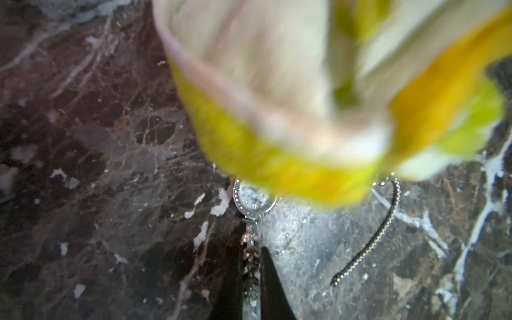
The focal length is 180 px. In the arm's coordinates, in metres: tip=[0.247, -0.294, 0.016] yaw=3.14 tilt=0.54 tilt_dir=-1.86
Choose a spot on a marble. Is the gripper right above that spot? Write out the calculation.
Marble: pixel (120, 230)
Spot straight below the gripper: (250, 252)
Offset right in the image ≈ -0.066 m
Offset up in the image ≈ 0.015 m
Image right, in the arm's axes = (cos(yaw), sin(yaw)) = (cos(3.14), sin(3.14)) = (-1.000, 0.002)
Image up, in the arm's axes = (-sin(yaw), cos(yaw)) = (-0.002, -1.000)
Move = offset right × image right + offset up × image up = -0.066 × (-1.000, 0.002) + 0.015 × (-0.002, -1.000) = (0.066, -0.015) m
Goal = tip + move = (0.247, -0.294) + (0.066, -0.015) = (0.313, -0.309) m
Length of the move = √(0.066² + (-0.015)²) = 0.068 m
Lined up (within 0.02 m)? 0.068 ≥ 0.02, so no
